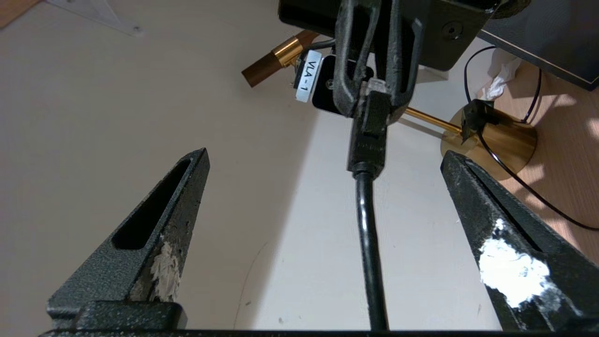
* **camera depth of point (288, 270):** 16.2 inches.
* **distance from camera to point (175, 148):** 17.1 inches.
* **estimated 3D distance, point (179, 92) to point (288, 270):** 12.6 inches.
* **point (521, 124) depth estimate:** 21.1 inches.
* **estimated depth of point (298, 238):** 17.2 inches.
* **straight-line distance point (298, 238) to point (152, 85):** 12.7 inches.
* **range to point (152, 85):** 18.4 inches.
